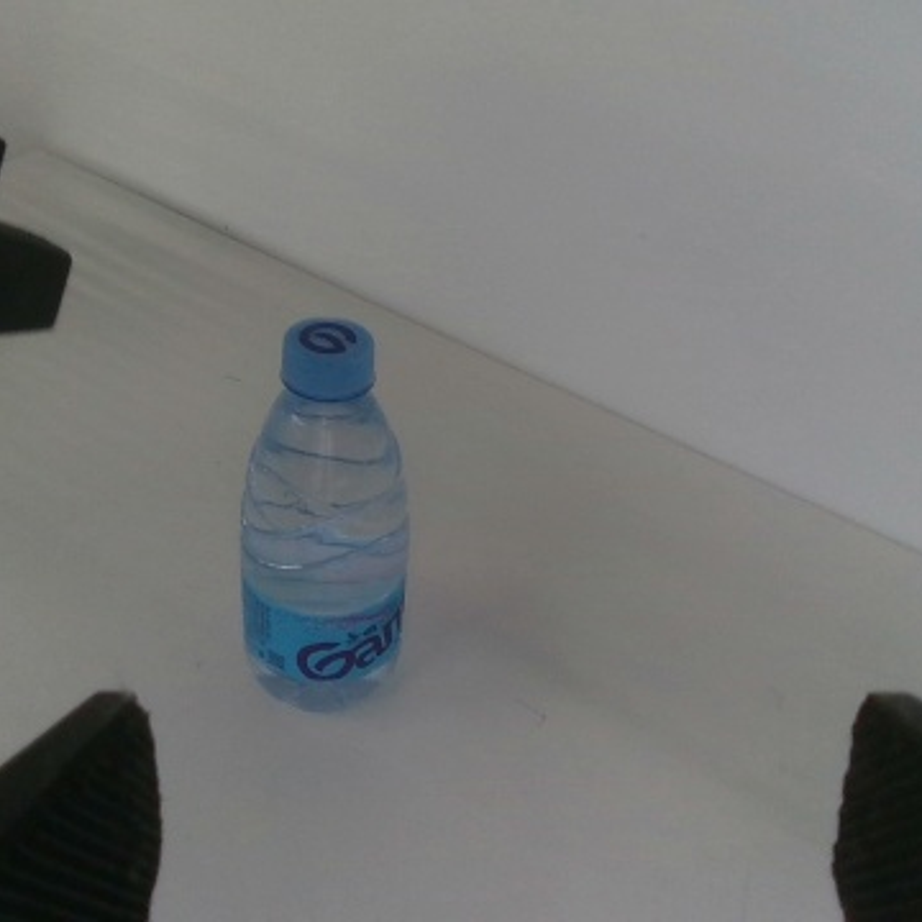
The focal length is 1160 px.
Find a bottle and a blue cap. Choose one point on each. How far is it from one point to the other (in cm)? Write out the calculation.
Bottle: at (323, 503), depth ≈ 41.0 cm
Blue cap: at (329, 349), depth ≈ 39.0 cm
Gap across the image ≈ 5.3 cm
Depth gap = 41.0 − 39.0 = 2.0 cm
Distance = √(gap across the image² + depth gap²) = √(5.3² + 2.0²) = 5.7 cm
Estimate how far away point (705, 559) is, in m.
0.57
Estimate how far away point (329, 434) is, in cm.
39.7
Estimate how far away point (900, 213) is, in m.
0.52
